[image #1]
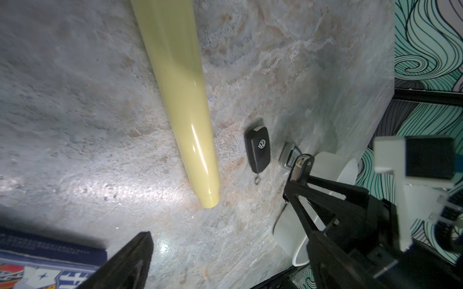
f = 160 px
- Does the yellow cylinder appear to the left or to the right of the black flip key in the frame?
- left
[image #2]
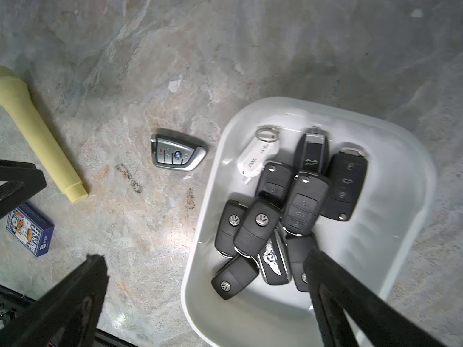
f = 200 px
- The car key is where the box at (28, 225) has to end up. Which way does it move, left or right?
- right
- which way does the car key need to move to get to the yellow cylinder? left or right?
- left
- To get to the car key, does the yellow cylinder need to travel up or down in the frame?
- down
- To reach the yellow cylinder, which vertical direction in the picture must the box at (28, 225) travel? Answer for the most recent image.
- up
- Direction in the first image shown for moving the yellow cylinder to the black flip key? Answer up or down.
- down
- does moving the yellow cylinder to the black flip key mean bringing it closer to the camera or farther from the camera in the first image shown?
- farther
